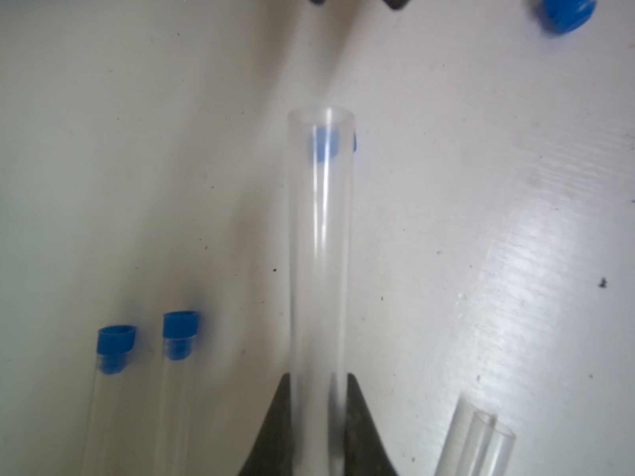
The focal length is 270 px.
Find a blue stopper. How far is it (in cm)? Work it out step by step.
Pixel: (114, 336)
Opposite edges: (116, 325), (116, 373)
Span in the image = 373 − 325 = 48 px
Physical span ≈ 2.6 cm
Depth = focal length × physical span / span in the image = 270 × 2.6 / 48 = 14.6 cm
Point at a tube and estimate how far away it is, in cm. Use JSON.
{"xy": [181, 323], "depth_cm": 13.0}
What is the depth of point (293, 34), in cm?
14.4
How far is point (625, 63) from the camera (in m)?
0.116
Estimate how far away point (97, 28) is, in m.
0.170
